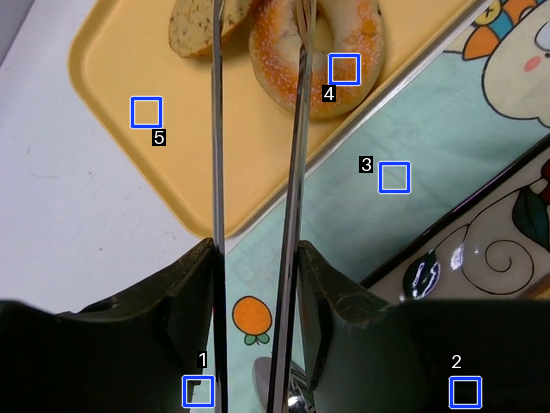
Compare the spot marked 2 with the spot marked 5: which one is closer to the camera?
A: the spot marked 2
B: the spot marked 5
A
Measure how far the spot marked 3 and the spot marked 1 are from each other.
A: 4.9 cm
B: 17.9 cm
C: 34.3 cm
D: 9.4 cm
B
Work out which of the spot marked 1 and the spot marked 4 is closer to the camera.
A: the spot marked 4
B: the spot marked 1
B
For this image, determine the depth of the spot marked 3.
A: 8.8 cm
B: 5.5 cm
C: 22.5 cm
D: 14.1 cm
C
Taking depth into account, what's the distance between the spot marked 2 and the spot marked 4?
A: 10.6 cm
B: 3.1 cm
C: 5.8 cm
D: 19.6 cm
D
